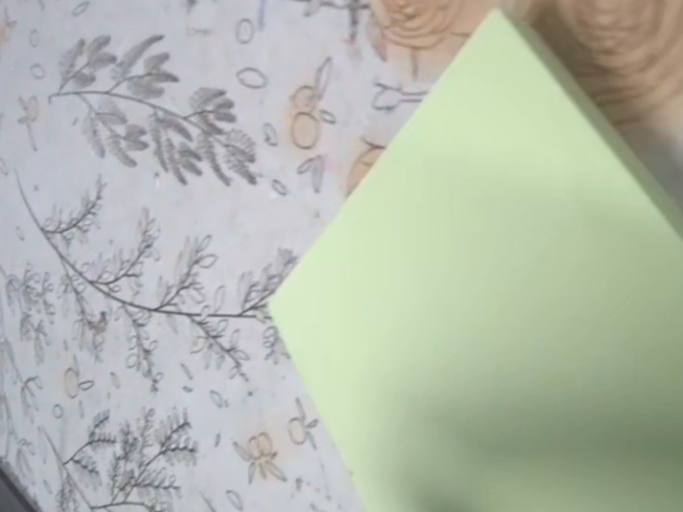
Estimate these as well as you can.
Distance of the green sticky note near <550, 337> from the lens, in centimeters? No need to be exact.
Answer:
9 cm
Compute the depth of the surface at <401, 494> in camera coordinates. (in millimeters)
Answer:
116 mm
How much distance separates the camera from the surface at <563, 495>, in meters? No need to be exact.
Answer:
0.09 m
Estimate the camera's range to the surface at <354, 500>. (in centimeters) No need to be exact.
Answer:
14 cm
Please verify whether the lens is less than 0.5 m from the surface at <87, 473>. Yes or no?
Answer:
yes
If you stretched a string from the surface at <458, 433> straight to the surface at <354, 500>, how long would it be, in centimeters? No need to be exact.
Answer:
5 cm
